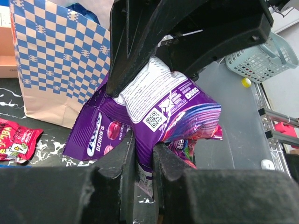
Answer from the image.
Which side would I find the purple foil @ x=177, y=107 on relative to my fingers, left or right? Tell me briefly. Right.
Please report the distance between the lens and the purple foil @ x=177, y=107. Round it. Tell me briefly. Depth: 12 cm.
